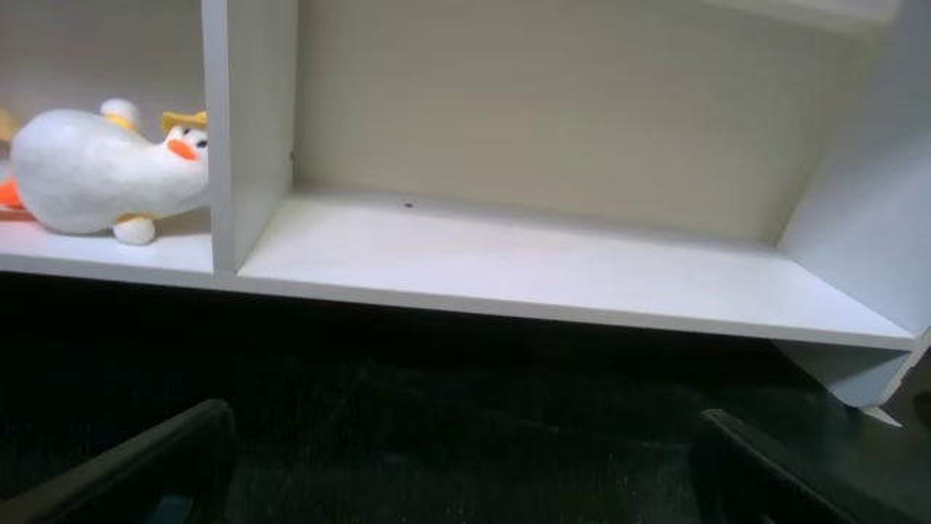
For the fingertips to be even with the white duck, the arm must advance 20.5 cm.
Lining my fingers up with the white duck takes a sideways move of 22.7 cm to the left.
